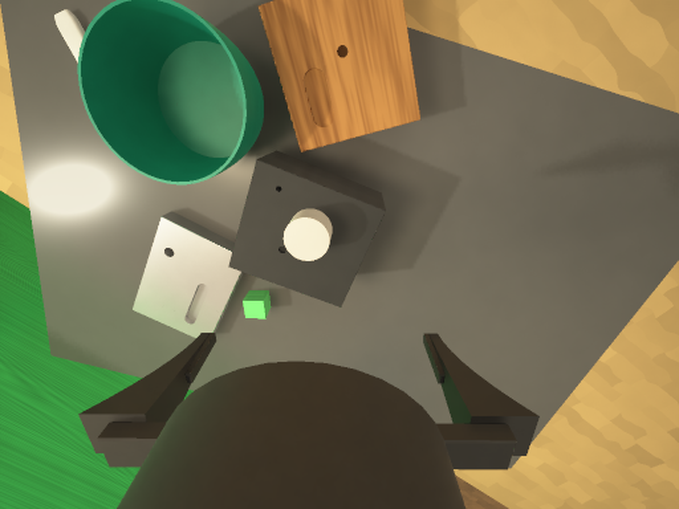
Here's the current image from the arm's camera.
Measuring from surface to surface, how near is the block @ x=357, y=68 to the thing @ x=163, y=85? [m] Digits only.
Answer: 0.016
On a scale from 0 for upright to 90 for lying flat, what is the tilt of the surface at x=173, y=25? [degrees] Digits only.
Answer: 8
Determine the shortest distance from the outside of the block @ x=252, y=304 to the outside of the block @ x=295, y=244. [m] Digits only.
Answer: 0.046
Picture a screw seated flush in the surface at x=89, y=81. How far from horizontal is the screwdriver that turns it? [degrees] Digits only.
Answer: 1
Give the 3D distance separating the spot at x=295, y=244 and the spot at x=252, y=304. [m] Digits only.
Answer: 0.121
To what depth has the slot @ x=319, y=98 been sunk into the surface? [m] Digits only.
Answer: 0.004
